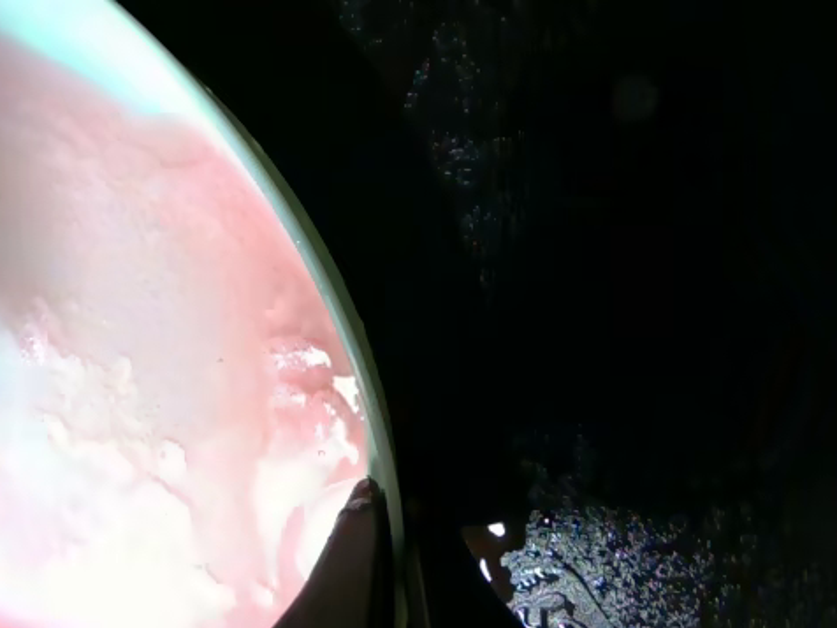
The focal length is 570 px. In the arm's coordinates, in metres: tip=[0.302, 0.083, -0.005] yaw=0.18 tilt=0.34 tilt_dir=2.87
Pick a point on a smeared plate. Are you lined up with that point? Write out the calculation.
Smeared plate: at (88, 405)
Spot straight below the gripper: (391, 499)
Gap right in the picture ≈ -0.064 m
Gap up in the picture ≈ 0.010 m
Picture right, in the arm's axes = (cos(yaw), sin(yaw)) = (cos(0.18), sin(0.18)) = (0.984, 0.179)
Picture up, in the arm's axes = (-sin(yaw), cos(yaw)) = (-0.179, 0.984)
Move = gap right × picture right + gap up × picture up = -0.064 × (0.984, 0.179) + 0.010 × (-0.179, 0.984) = (-0.065, -0.002) m
New position = tip + move = (0.302, 0.083) + (-0.065, -0.002) = (0.237, 0.081) m
Length of the move = √((-0.065)² + (-0.002)²) = 0.065 m
Lined up (within 0.02 m)? 0.065 ≥ 0.02, so no
